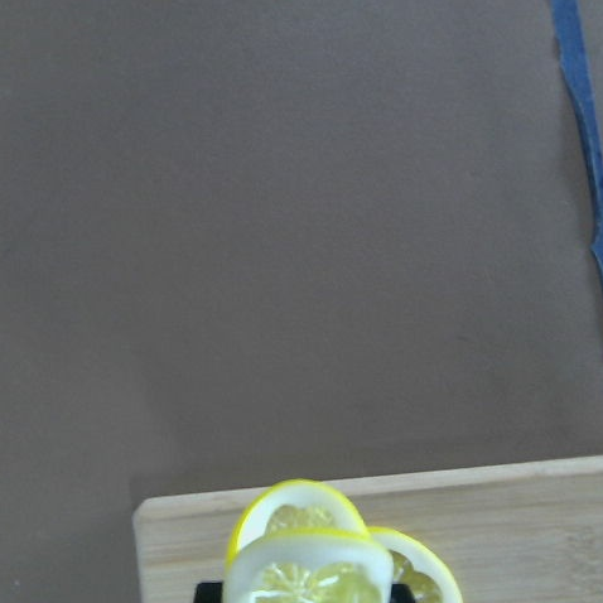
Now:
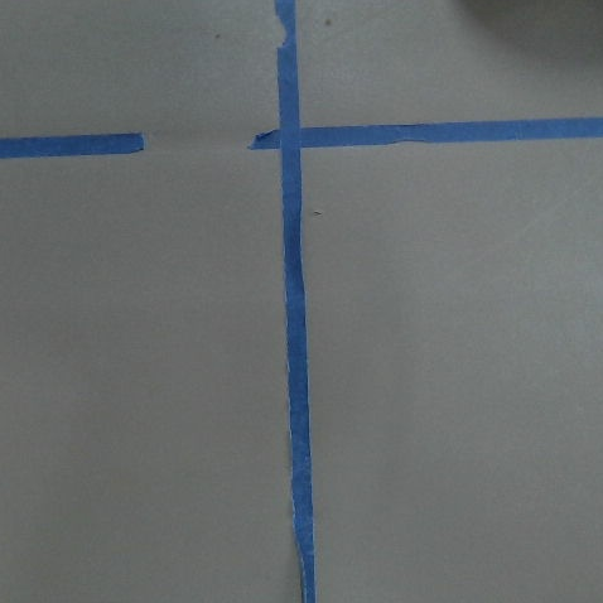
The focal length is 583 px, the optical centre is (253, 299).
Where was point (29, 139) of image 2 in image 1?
out of view
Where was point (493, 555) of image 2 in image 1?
out of view
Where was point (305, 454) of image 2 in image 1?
out of view
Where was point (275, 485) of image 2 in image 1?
[531, 27]
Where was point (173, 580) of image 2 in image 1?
[414, 157]
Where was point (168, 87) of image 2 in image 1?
out of view
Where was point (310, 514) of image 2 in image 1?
[580, 56]
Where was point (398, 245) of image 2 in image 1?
out of view
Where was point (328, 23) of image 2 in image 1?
out of view
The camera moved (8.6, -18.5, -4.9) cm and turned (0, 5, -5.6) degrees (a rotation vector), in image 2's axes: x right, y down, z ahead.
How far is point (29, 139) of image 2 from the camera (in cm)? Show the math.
In image 1: out of view, so can't triangulate
Estimated depth ≈ 28.5 cm
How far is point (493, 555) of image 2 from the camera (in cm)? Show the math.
In image 1: out of view, so can't triangulate
Estimated depth ≈ 28.1 cm
